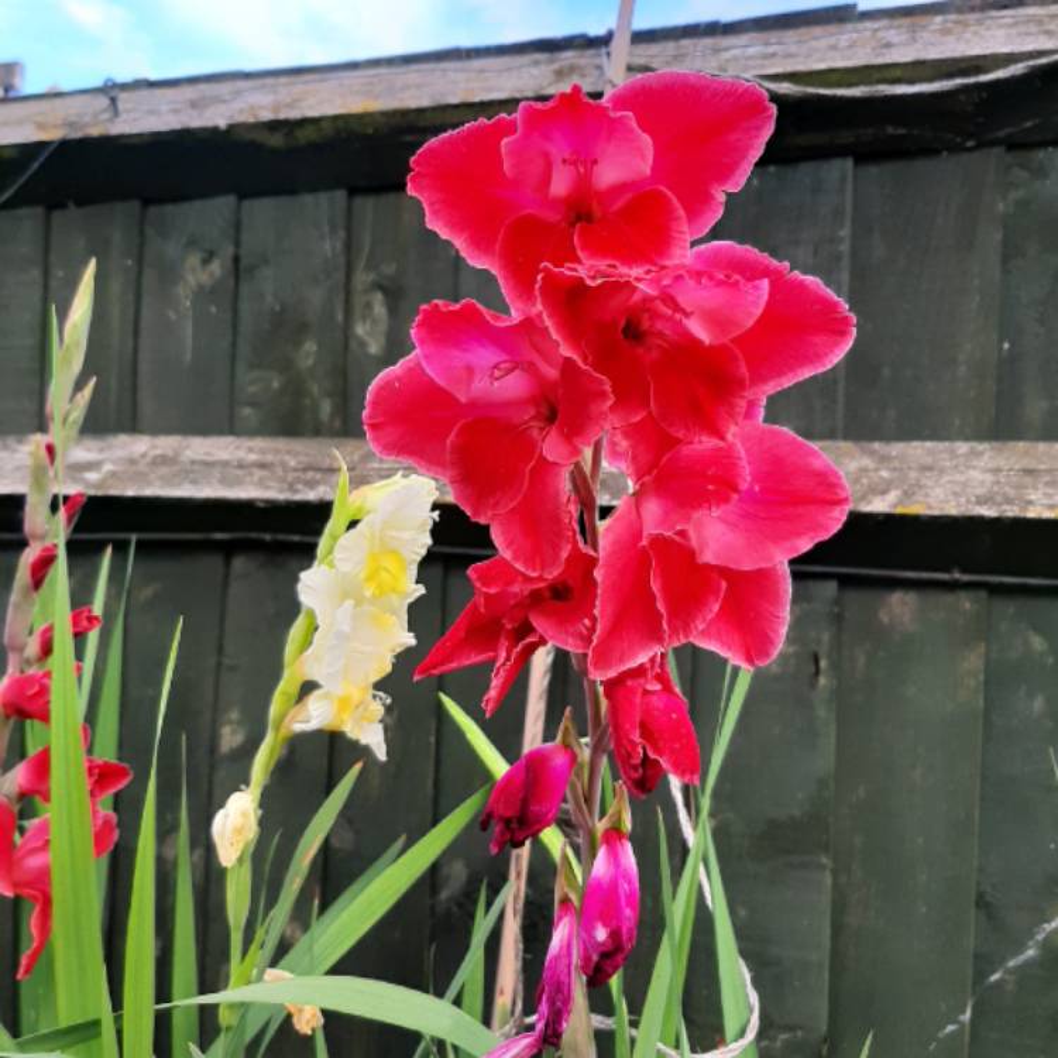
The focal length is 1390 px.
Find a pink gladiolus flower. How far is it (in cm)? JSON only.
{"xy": [591, 177], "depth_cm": 44.6}
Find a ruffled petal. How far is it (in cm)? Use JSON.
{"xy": [698, 136], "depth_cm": 44.9}
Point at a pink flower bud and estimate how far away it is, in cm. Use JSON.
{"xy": [610, 909], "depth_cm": 42.0}
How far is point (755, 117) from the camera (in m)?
0.447
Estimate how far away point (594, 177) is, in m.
0.446
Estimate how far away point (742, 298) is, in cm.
42.9
